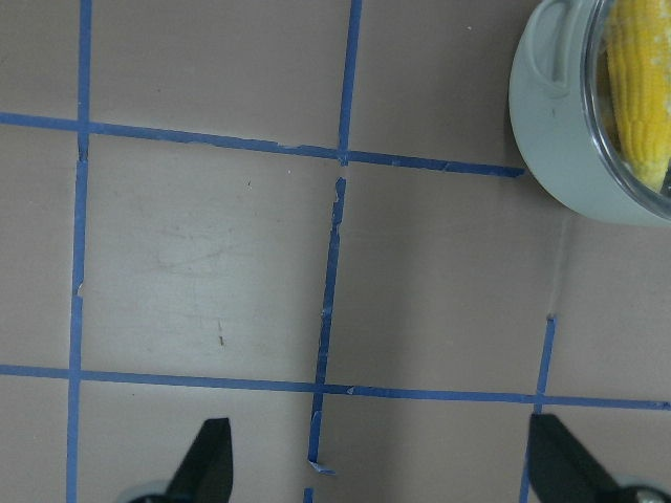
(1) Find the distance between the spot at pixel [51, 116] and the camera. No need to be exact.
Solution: 44 centimeters
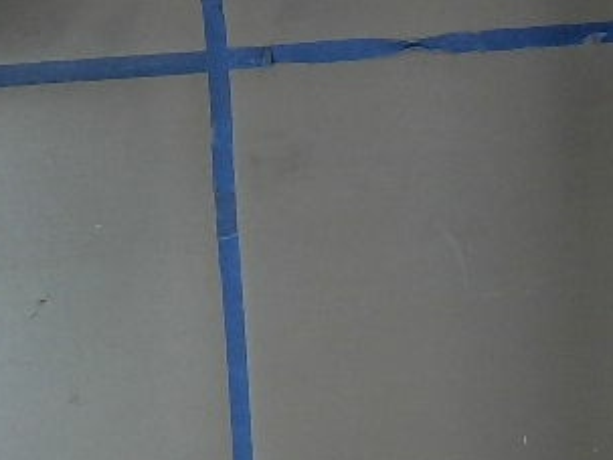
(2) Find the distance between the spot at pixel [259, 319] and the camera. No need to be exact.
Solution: 46 centimeters
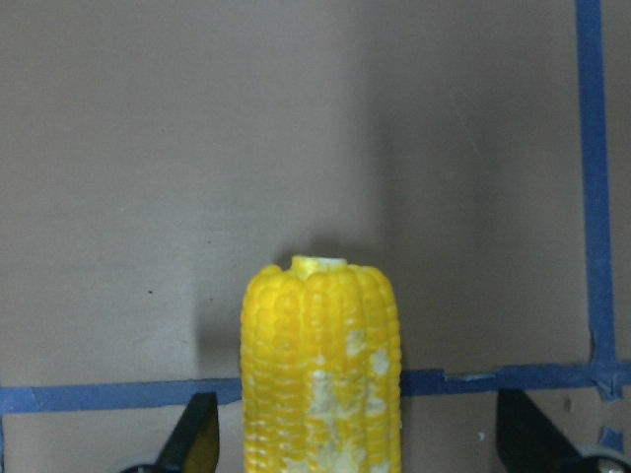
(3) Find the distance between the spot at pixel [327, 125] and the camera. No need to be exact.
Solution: 17 centimeters
